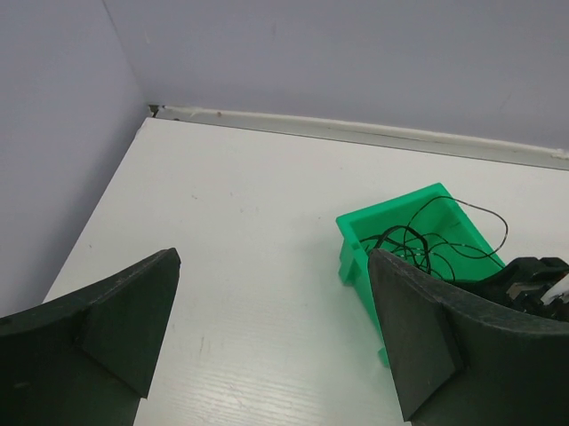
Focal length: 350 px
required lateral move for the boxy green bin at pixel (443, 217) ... right
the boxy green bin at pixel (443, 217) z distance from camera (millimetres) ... 348
